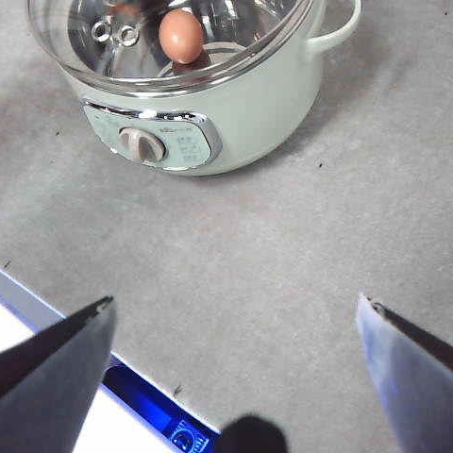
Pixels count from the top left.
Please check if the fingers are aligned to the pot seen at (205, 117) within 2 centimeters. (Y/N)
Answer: N
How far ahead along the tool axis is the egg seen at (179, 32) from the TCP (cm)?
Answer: Estimated 32.3 centimeters.
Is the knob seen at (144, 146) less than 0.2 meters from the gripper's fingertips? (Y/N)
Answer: N
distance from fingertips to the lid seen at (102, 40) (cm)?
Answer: 36.1 centimeters.
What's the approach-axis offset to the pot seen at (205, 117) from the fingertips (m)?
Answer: About 0.227 meters, forward only.
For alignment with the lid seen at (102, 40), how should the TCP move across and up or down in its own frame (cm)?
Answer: You'd move 13.4 centimeters left and 8.9 centimeters up.
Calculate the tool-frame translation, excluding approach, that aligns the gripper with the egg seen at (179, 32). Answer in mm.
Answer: It's 60 millimeters left and 96 millimeters up.
